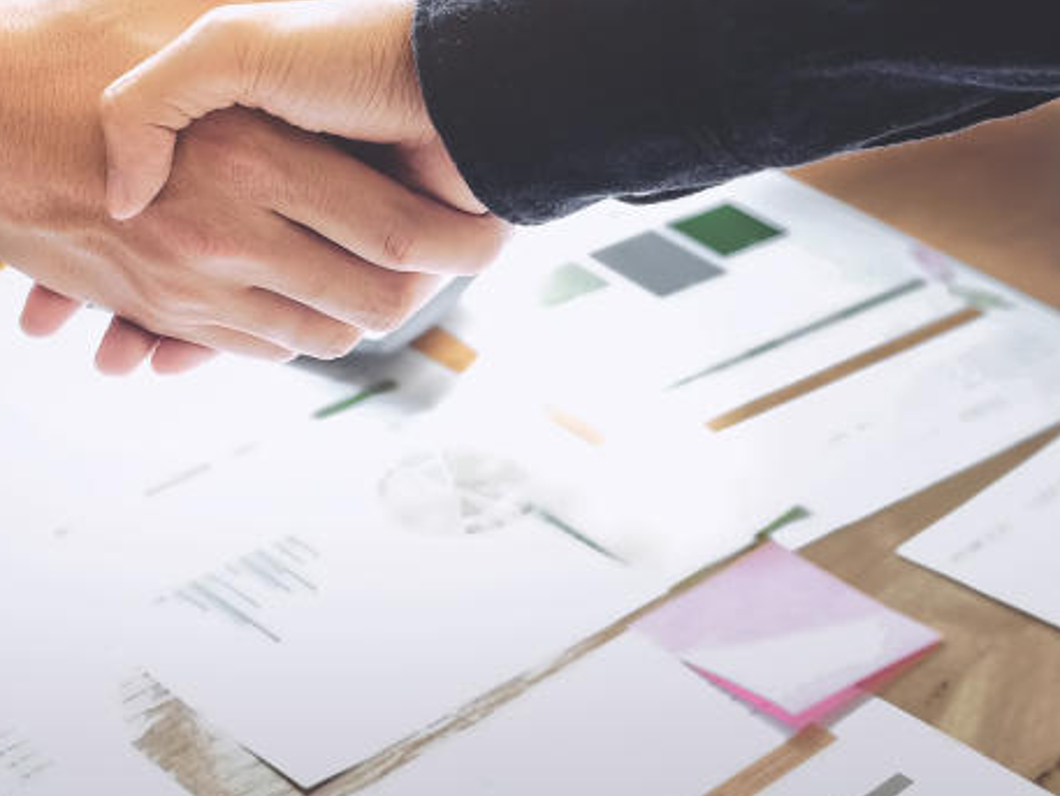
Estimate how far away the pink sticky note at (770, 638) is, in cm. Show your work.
Edges: (639, 624), (938, 640)
Real size ≈ 13.0 cm
Apparent size = √((938 - 639)² + (640 - 624)²) = 299 px
Focal length ≈ 1900 px
Depth = focal length × real size / apparent size = 1900 × 13.0 / 299 = 82.6 cm
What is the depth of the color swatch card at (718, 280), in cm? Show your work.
Edges: (467, 346), (920, 258)
Real size ≈ 26.8 cm
Apparent size = √((920 - 467)² + (346 - 258)²) = 461 px
Depth = focal length × real size / apparent size = 1900 × 26.8 / 461 = 110.5 cm
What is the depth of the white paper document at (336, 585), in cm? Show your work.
Edges: (140, 665), (525, 472)
Real size ≈ 19.3 cm
Apparent size = √((525 - 140)² + (665 - 472)²) = 431 px
Depth = focal length × real size / apparent size = 1900 × 19.3 / 431 = 85.1 cm
